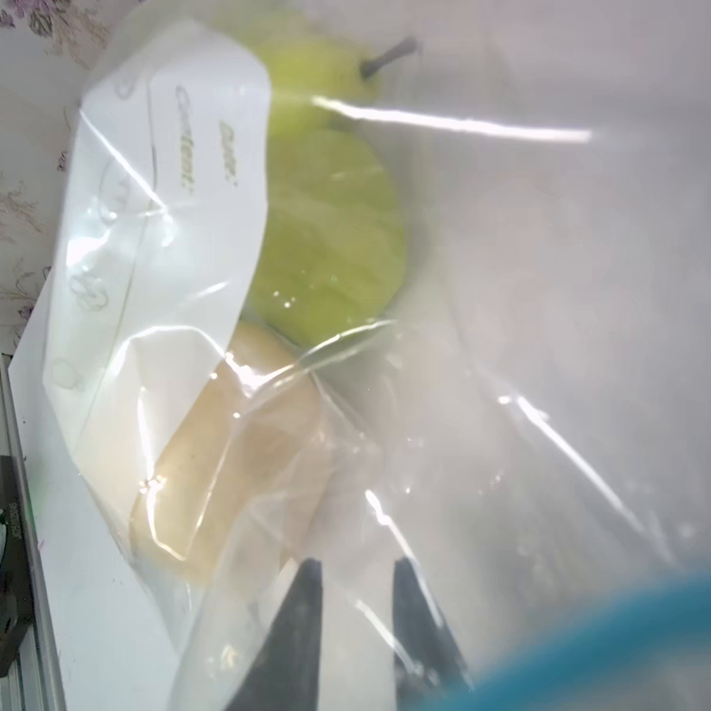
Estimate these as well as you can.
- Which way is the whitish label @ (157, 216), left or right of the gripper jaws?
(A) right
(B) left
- B
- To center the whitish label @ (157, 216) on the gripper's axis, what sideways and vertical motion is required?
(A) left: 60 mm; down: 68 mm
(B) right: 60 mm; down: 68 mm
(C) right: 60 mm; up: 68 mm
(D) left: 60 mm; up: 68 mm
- D
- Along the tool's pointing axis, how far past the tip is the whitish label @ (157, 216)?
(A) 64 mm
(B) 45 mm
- A
